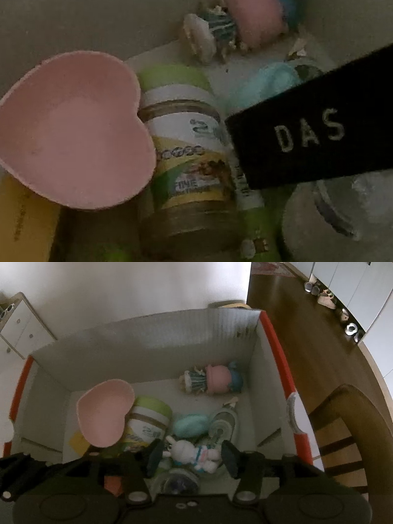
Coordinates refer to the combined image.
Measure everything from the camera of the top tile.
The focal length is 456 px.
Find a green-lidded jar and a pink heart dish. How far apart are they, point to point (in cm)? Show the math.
Green-lidded jar: at (186, 156), depth ≈ 18.1 cm
Pink heart dish: at (71, 138), depth ≈ 17.5 cm
Gap in the image plane ≈ 4.6 cm
Depth gap = 18.1 − 17.5 = 0.6 cm
Straight-line distance = √(gap in the image plane² + depth gap²) = √(4.6² + 0.6²) = 4.6 cm
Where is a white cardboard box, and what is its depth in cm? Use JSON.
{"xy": [40, 11], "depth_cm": 19.8}
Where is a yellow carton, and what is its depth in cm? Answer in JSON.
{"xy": [19, 235], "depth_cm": 17.8}
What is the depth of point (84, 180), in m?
0.168
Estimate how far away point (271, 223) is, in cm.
19.8
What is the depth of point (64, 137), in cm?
17.5
